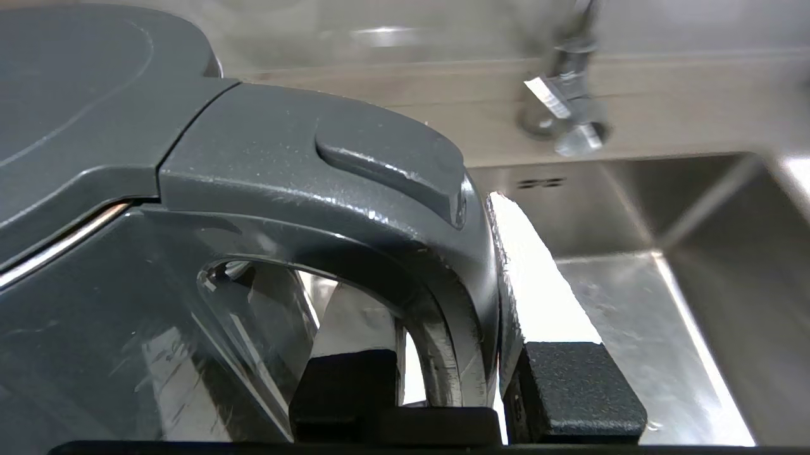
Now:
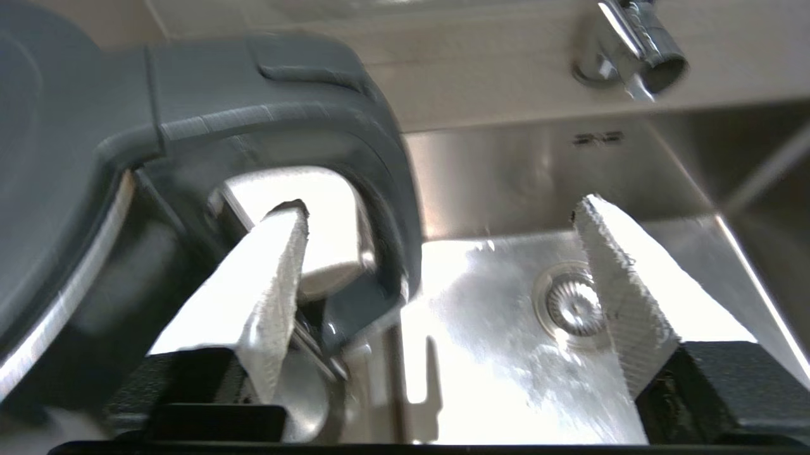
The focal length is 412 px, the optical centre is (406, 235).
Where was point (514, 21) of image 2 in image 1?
[465, 75]
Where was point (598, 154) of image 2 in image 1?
[541, 197]
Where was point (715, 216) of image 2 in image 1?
[651, 252]
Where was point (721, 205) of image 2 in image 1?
[657, 242]
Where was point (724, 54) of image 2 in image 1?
[652, 111]
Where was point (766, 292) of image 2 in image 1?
[694, 322]
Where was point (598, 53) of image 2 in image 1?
[540, 109]
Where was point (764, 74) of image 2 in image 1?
[684, 132]
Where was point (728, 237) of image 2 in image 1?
[661, 270]
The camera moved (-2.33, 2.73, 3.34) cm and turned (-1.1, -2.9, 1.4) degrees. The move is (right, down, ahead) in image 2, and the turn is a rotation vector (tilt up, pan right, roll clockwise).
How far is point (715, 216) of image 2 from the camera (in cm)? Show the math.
Match in image 1: (651, 252)
Lens distortion: small
Corrected for the turn = (651, 252) rotated by (1.1, 2.9, -1.4) degrees = (680, 238)
Parallax in x = 680 - 715 = -35 px
Pixels from centre = 680 - 406 = 274 px
Depth = (focal length × move right - pixels from centre × move ahead) / parallax = (412 × (-2.33) - 274 × 3.34) / (-35) = (-959.96 - 915.16) / (-35) = -1875.12 / (-35) = 53.6 cm
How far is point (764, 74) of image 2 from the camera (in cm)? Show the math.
Match in image 1: (684, 132)
Lens distortion: small
Corrected for the turn = (684, 132) rotated by (1.1, 2.9, -1.4) degrees = (714, 112)
Parallax in x = 714 - 764 = -50 px
Pixels from centre = 714 - 406 = 308 px
Depth = (focal length × move right - pixels from centre × move ahead) / parallax = (412 × (-2.33) - 308 × 3.34) / (-50) = (-959.96 - 1028.72) / (-50) = -1988.68 / (-50) = 39.8 cm
